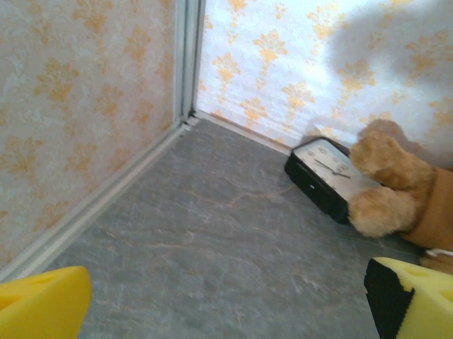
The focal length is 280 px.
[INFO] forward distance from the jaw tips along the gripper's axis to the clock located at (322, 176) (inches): 13
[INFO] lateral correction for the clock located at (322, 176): right
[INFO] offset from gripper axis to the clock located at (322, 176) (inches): 6 right, 5 down
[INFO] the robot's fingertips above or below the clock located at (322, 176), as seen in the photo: below
